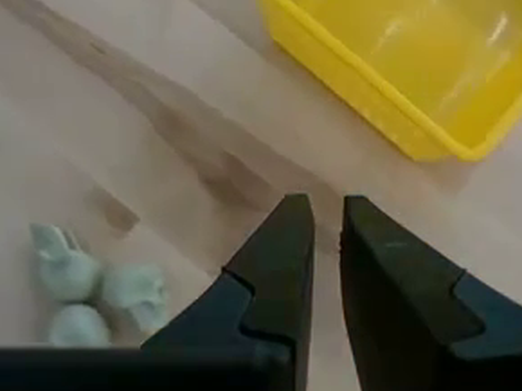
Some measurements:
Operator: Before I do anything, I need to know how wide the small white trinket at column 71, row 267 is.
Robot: 0.017m
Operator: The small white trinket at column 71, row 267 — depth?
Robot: 0.207m
